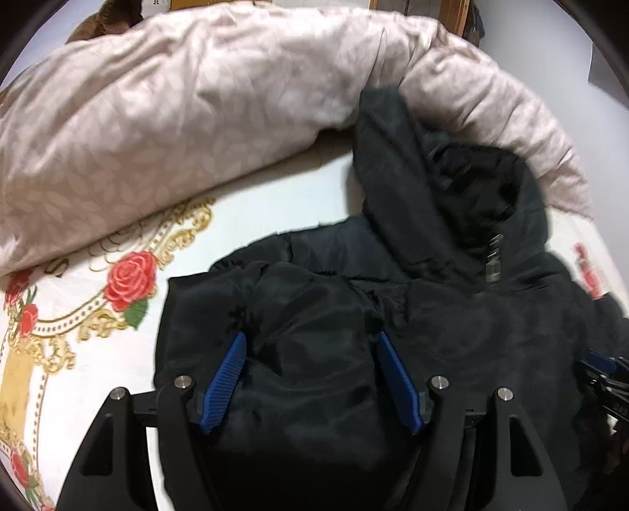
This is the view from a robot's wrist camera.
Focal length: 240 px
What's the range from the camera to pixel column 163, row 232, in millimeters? 210 millimeters
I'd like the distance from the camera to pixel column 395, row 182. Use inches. 7.2 inches
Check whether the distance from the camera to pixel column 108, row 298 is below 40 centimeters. Yes
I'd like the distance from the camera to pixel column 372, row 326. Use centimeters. 11.9 centimeters
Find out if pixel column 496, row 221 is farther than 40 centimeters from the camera No
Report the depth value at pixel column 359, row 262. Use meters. 0.165 meters
